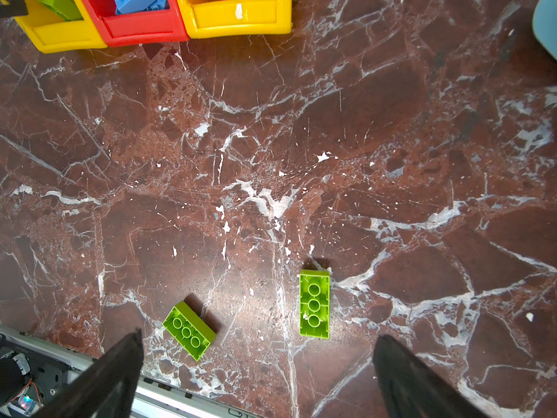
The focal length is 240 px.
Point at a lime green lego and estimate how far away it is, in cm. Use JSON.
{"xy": [188, 328], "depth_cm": 30.0}
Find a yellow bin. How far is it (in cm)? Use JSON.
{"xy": [222, 18], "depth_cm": 25.4}
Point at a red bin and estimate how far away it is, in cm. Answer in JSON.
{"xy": [143, 26], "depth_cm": 28.1}
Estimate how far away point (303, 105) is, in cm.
27.2
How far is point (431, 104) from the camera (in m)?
0.239
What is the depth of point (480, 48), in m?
0.226
